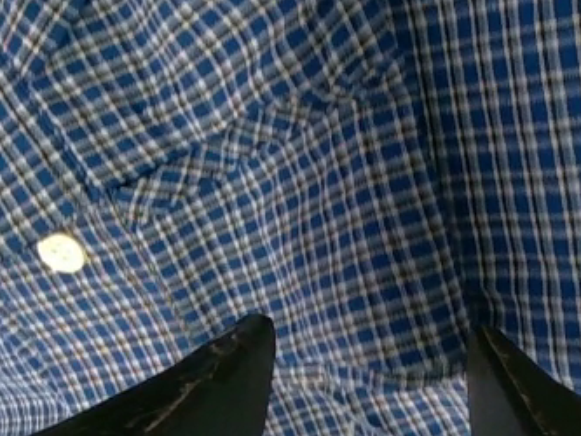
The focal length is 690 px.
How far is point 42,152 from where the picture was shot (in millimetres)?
188

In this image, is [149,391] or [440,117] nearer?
[149,391]

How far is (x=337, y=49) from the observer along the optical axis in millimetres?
148

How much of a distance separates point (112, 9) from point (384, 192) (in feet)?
0.254

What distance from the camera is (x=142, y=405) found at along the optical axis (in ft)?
0.316

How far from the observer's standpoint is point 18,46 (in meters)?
0.180

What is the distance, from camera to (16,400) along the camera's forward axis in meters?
0.280

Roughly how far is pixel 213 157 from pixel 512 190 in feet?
0.237

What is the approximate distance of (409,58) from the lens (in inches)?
5.73

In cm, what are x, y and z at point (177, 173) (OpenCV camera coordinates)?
(-2.8, -1.1, 17.8)

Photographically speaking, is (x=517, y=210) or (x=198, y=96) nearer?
(x=517, y=210)

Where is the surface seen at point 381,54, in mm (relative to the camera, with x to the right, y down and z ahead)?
(19, -34, 146)

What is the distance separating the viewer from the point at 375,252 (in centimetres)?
16.1

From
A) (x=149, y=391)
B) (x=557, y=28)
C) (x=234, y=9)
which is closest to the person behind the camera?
(x=149, y=391)

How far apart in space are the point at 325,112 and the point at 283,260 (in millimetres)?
40

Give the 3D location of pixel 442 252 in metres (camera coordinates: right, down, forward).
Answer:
(0.035, 0.008, 0.155)

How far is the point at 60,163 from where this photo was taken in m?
0.187

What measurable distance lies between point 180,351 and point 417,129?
0.094 metres

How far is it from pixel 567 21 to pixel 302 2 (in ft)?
0.177

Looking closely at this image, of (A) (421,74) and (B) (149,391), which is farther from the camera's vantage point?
(A) (421,74)

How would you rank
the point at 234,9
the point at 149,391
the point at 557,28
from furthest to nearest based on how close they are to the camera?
the point at 234,9, the point at 557,28, the point at 149,391

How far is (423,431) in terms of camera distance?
196 mm
